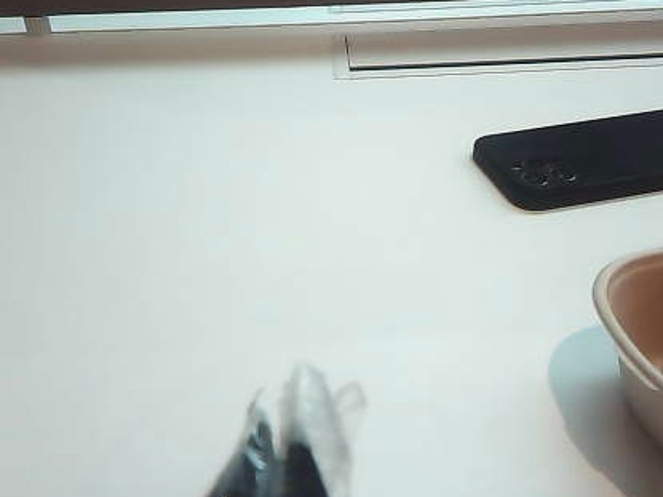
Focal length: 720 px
Input: I need the approach-axis distance from the fingertips to the black phone seen at 558,166. Answer in a sentence.
Output: The black phone seen at 558,166 is 13.0 in ahead.
Input: Relative to my fingertips, how far to the side is the black phone seen at 558,166? Tell me briefly.
Output: From here, 5.5 in right.
